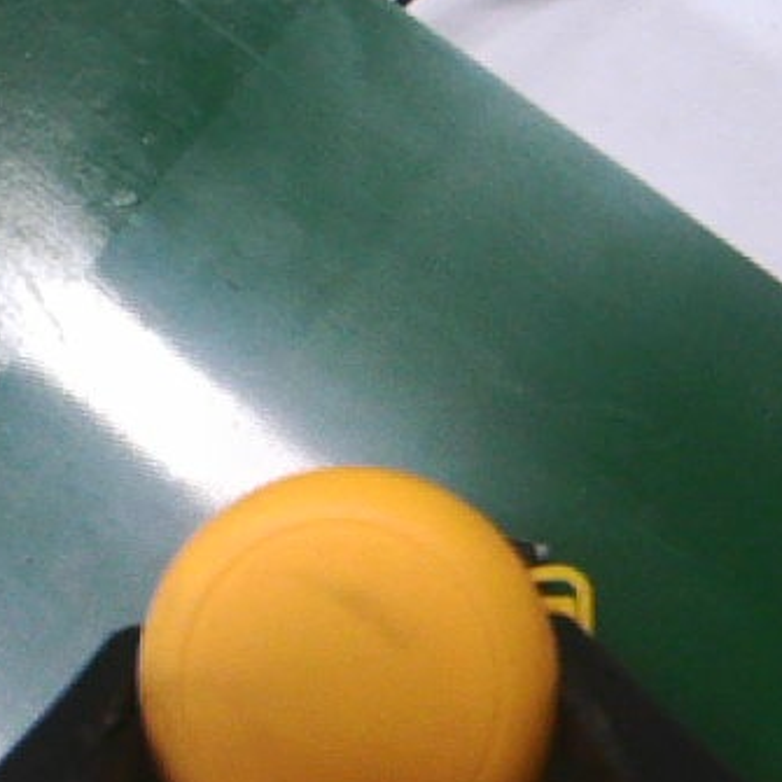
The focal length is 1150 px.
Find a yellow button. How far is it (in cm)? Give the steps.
Pixel: (351, 652)
Edges: (141, 686), (554, 686)
Apparent span = 554 − 141 = 413 px
Physical span ≈ 3.6 cm
Depth = focal length × physical span ÷ apparent span = 1150 × 3.6 ÷ 413 = 10.0 cm
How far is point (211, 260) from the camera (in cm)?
20.2
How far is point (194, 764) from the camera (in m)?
0.10
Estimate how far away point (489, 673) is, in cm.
10.2
